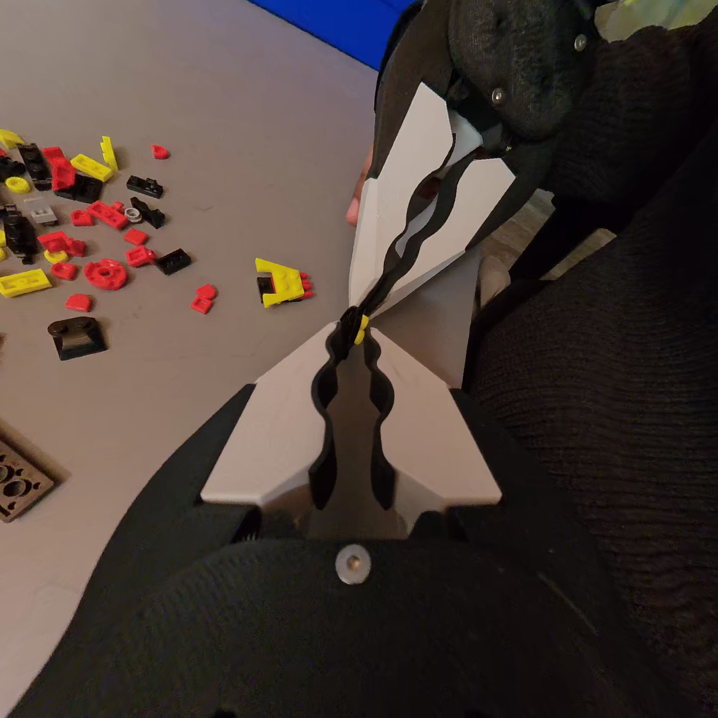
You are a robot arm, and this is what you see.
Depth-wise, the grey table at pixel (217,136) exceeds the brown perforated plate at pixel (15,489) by 10.1 cm.
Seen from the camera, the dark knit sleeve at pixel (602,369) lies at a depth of 16.3 cm.
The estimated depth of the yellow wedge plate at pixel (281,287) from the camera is 17.4 cm.
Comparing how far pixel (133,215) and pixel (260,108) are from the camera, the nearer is pixel (133,215).
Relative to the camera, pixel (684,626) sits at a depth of 11.8 cm.
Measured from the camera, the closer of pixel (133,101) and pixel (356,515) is pixel (356,515).
